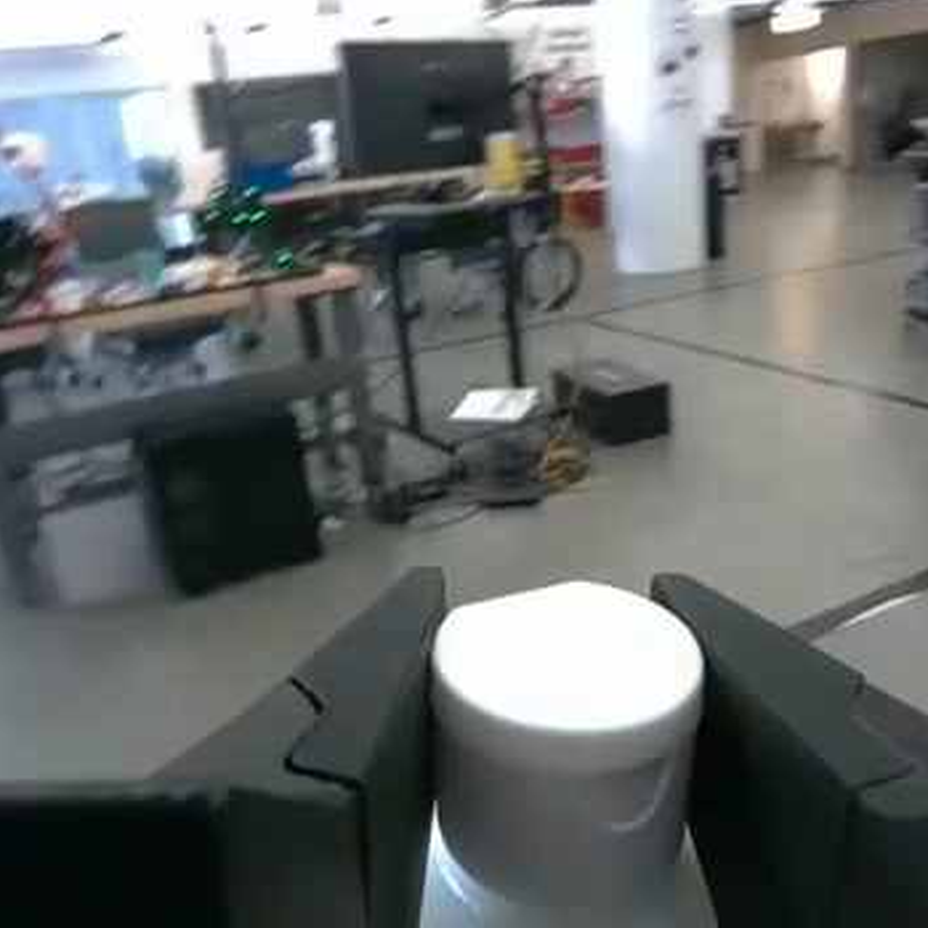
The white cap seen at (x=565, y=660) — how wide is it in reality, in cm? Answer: 2.6 cm
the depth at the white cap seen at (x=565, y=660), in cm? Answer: 8.5 cm
